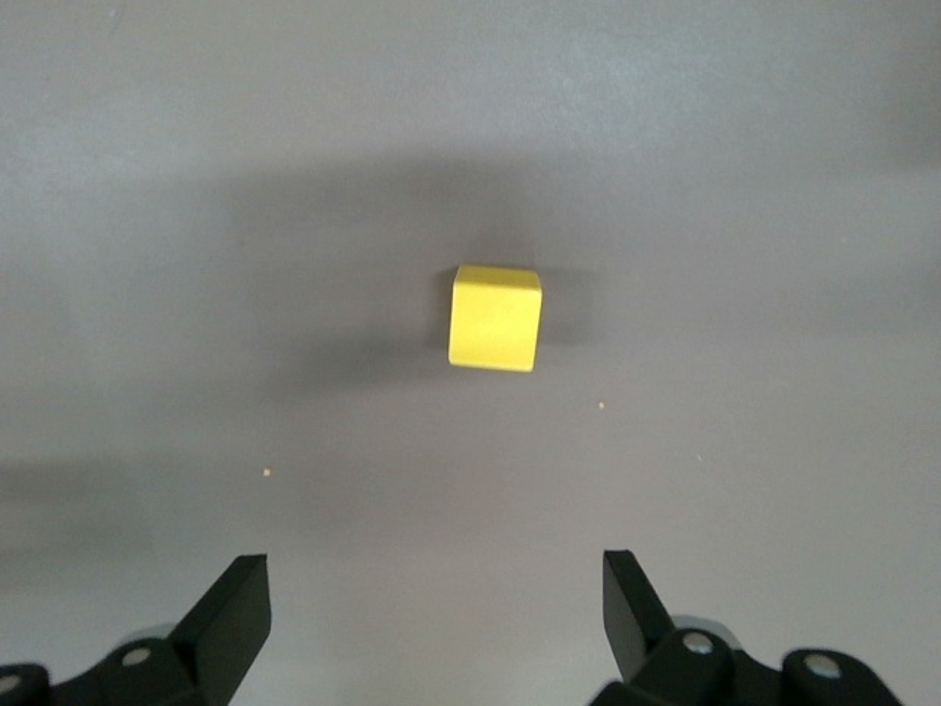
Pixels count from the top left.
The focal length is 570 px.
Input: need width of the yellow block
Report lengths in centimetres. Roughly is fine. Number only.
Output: 5
